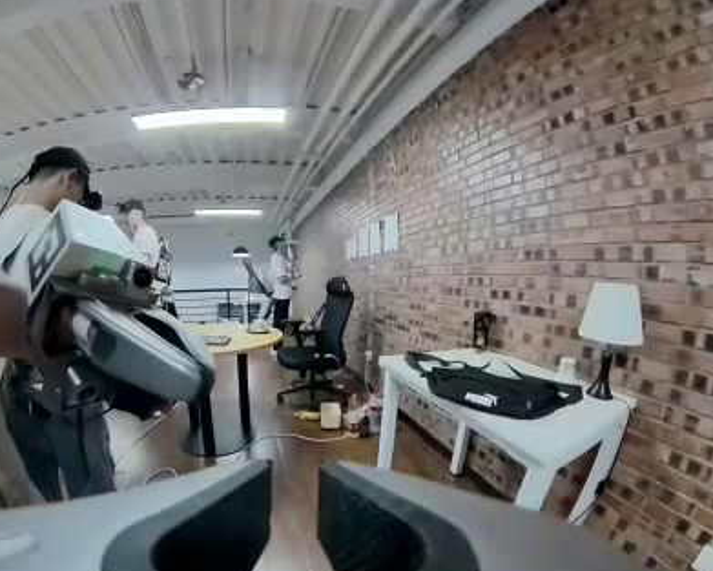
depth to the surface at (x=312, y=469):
1.4 m
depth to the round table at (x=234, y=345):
1.4 m
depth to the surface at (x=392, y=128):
2.3 m
